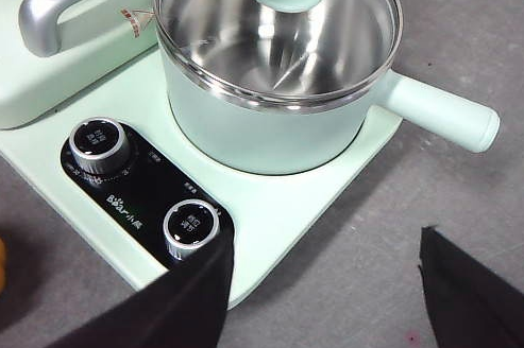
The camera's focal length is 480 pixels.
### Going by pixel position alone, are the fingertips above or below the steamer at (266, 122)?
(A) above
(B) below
(B)

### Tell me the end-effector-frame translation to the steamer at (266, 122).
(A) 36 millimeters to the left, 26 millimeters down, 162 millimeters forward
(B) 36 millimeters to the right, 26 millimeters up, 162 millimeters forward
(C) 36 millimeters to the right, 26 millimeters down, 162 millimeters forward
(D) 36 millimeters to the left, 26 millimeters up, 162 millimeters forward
(A)

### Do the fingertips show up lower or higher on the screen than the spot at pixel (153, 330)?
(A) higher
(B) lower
(A)

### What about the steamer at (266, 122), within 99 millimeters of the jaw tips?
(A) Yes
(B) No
(B)

